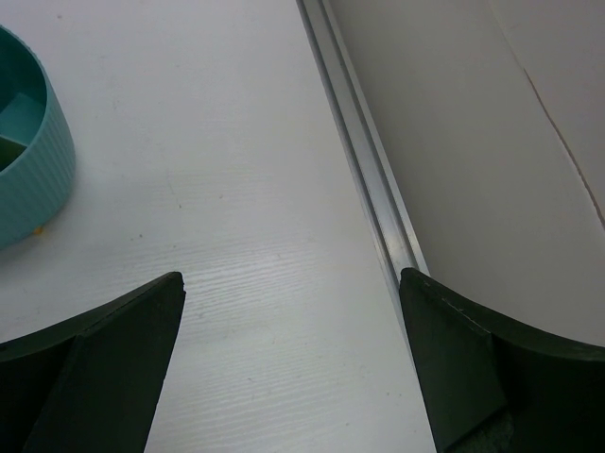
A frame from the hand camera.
**Question:** Which is at less depth: the point at <102, 317> or the point at <220, 197>?
**Answer:** the point at <102, 317>

**Question:** Which one's further back, the silver metal rail at <364, 160> or the point at <306, 376>?
**Answer:** the silver metal rail at <364, 160>

**Question:** Which is nearer to the camera, would you say: the point at <24, 371> or the point at <463, 214>?
**Answer:** the point at <24, 371>

**Question:** From the camera, how far is the point at <508, 402>, in centimetres?
**Answer:** approximately 7.1 cm

**Question:** distance from camera to the point at <35, 42>, in centimetres?
**Answer:** approximately 34.5 cm

